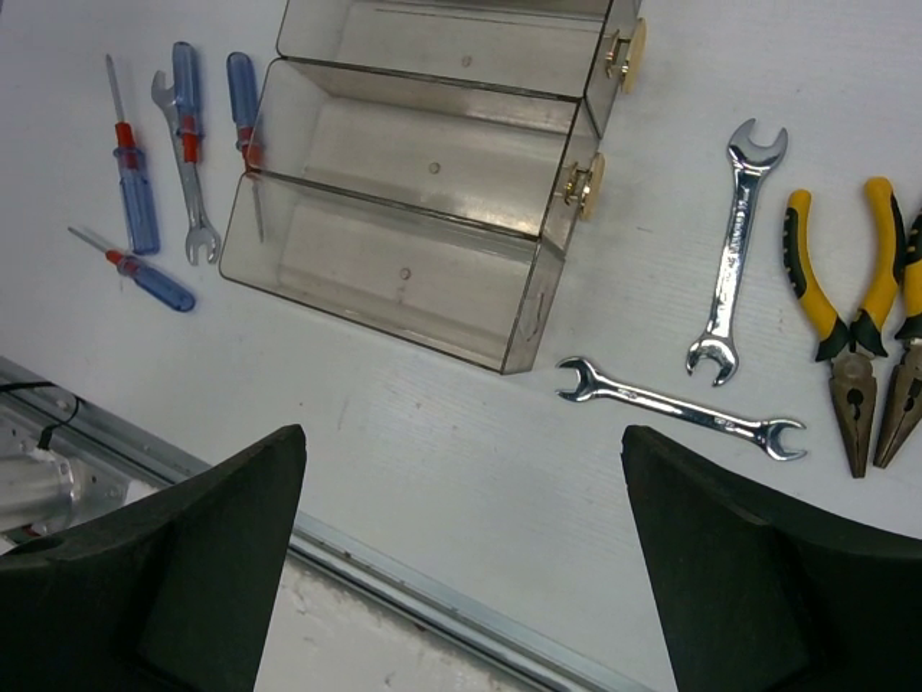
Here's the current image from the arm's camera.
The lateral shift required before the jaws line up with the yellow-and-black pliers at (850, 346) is 21.0 cm to the right.
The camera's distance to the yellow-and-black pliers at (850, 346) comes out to 30.4 cm.
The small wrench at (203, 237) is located 41.6 cm from the end effector's fingertips.
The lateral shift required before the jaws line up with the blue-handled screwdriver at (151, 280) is 26.7 cm to the left.
